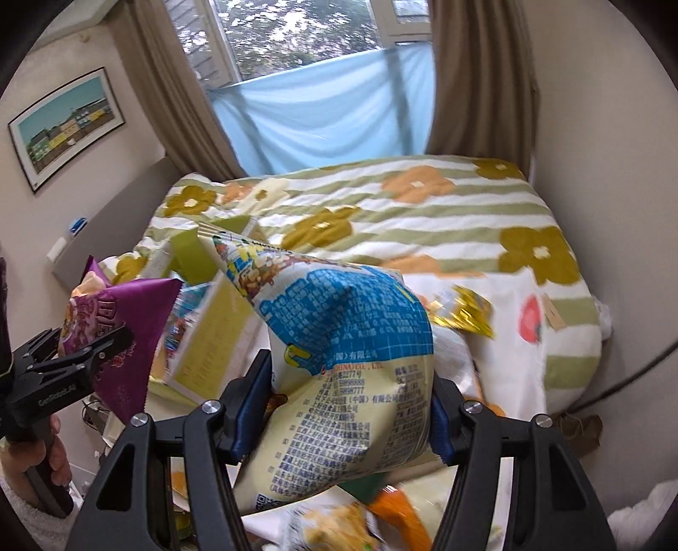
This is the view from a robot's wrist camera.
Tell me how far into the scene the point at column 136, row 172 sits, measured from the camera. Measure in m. 1.101
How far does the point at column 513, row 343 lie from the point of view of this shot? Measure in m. 0.284
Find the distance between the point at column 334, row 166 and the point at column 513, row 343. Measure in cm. 112.6
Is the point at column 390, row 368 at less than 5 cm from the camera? No
